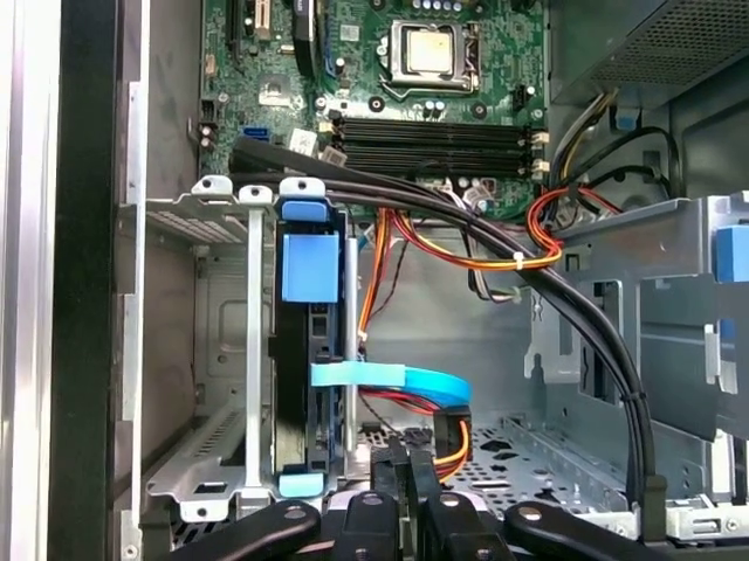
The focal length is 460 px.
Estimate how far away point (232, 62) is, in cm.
31.4
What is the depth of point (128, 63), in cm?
16.2
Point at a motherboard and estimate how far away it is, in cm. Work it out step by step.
Location: (423, 90)
Edge pixels: (201, 109), (544, 109)
Size in the image = 544 − 201 = 343 px
Physical size ≈ 24.1 cm
Depth = focal length × physical size / size in the image = 460 × 24.1 / 343 = 32.3 cm
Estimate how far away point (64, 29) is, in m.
0.155
